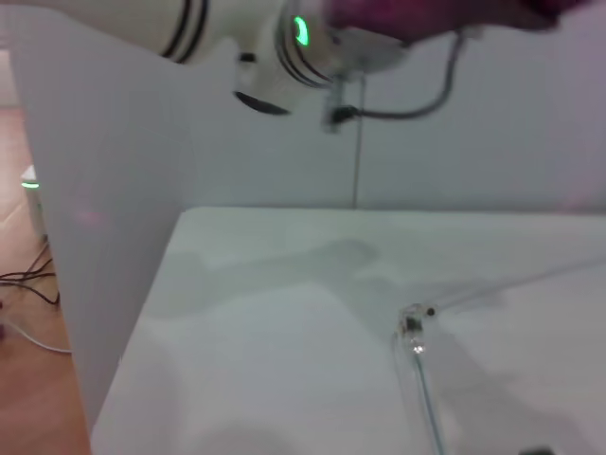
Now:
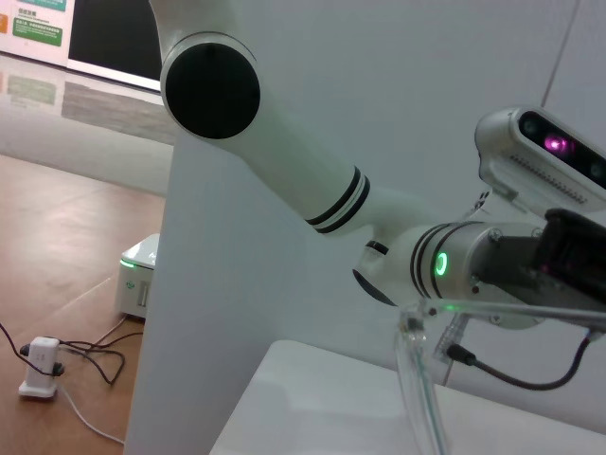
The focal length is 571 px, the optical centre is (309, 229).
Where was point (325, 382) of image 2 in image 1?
[239, 236]
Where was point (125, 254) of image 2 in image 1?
[25, 176]
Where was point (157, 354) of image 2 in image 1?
[70, 258]
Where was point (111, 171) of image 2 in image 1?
out of view
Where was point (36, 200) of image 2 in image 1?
out of view
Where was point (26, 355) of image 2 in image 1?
out of view
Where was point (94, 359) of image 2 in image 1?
[30, 286]
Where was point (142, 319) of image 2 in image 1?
hidden
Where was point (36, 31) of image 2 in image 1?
out of view
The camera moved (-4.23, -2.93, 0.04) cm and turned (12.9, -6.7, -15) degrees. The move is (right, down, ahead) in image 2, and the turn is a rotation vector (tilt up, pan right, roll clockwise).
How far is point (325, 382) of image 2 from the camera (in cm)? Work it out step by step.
In image 1: (239, 236)
Lens distortion: small
Corrected for the turn = (239, 236) rotated by (-12.9, 6.7, 15) degrees = (288, 355)
Parallax in x = 288 - 325 = -37 px
Pixels from centre = 288 - 309 = -21 px
Depth = (focal length * move right - pixels from centre * move ahead) / parallax = (571 * (-4.23) - (-21) * 0.04) / (-37) = (-2415.33 - (-0.84)) / (-37) = -2414.49 / (-37) = 65.3 cm
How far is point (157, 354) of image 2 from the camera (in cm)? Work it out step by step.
In image 1: (70, 258)
Lens distortion: small
Corrected for the turn = (70, 258) rotated by (-12.9, 6.7, 15) degrees = (124, 331)
Parallax in x = 124 - 157 = -33 px
Pixels from centre = 124 - 309 = -185 px
Depth = (focal length * move right - pixels from centre * move ahead) / parallax = (571 * (-4.23) - (-185) * 0.04) / (-33) = (-2415.33 - (-7.4)) / (-33) = -2407.93 / (-33) = 73.0 cm
